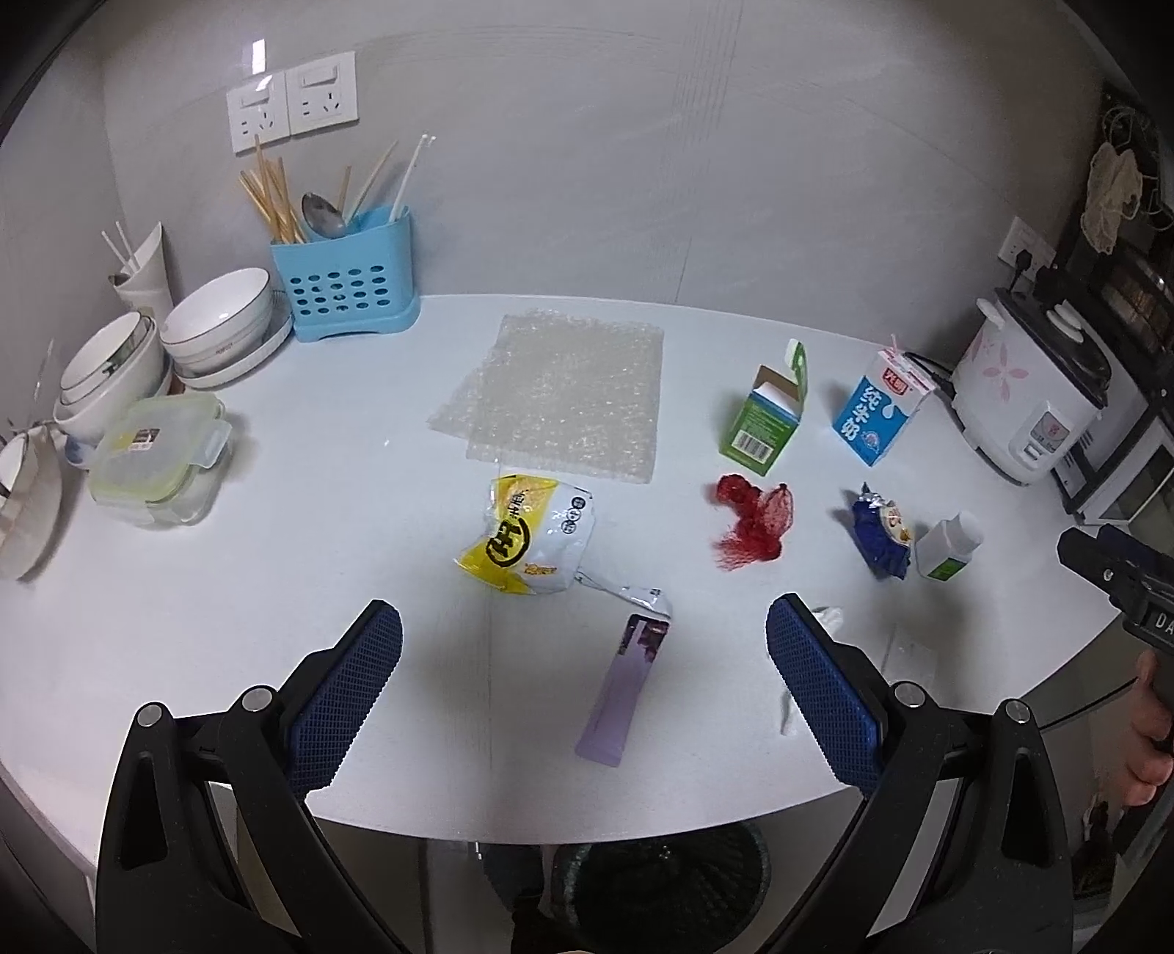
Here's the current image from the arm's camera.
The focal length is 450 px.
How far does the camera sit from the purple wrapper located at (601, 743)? Maybe 24.1 centimetres.
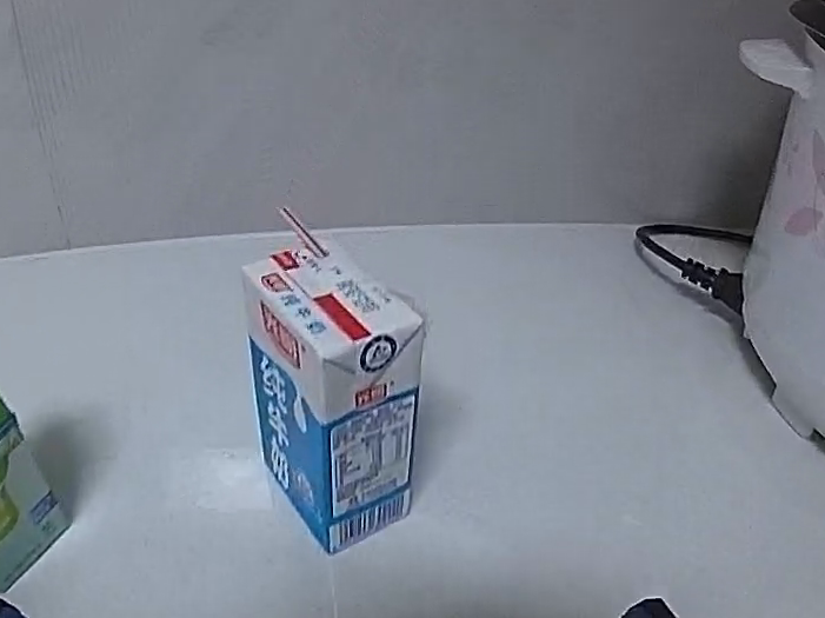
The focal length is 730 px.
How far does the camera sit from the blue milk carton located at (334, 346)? Maybe 23.2 centimetres.
